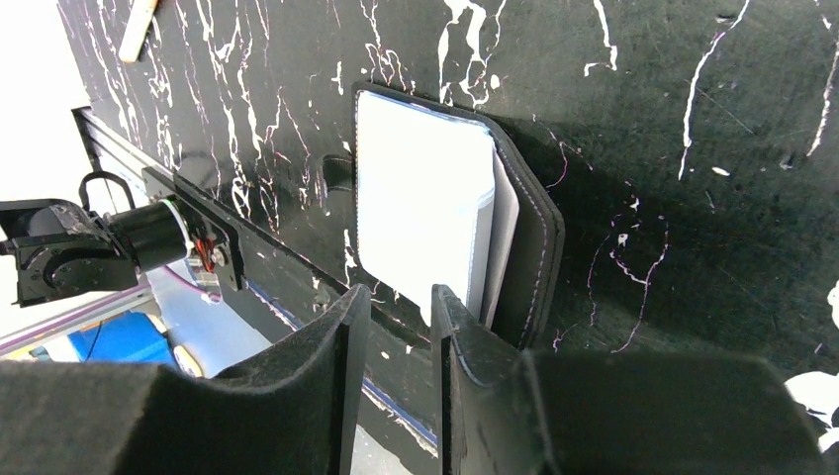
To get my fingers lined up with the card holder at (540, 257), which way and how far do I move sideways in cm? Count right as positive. +5.1
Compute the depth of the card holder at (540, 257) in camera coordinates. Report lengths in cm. 15.4
